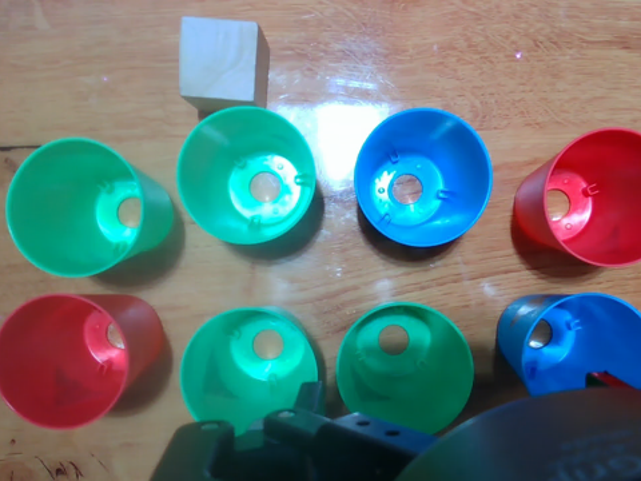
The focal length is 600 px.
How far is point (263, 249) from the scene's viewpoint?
0.43 metres

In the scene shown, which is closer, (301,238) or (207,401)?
(207,401)

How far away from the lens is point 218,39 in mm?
376

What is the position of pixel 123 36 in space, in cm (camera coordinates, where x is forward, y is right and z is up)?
(43.2, -13.7, 14.2)

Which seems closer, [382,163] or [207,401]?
[207,401]

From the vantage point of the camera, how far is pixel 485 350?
0.42 metres

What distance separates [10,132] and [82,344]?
0.16 m

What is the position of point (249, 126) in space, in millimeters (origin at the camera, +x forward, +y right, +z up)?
(367, -43, 69)

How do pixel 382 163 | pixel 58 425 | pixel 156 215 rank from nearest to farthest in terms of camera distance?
pixel 58 425 → pixel 156 215 → pixel 382 163

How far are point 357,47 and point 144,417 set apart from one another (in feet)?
0.99

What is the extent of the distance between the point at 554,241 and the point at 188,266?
246 millimetres

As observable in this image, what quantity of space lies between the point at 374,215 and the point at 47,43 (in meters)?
0.26

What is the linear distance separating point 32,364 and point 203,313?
111 mm

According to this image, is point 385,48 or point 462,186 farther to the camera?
point 385,48

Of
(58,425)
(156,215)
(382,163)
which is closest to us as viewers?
(58,425)

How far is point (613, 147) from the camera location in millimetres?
347

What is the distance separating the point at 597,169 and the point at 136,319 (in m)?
0.31

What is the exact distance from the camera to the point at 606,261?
0.34m

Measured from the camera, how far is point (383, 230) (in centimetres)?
36.6

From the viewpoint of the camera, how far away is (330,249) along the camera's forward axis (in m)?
0.43

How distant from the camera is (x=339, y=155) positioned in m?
0.43

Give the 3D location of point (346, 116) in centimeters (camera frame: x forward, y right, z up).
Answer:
(42.5, 1.8, 8.7)

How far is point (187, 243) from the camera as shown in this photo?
17.02 inches
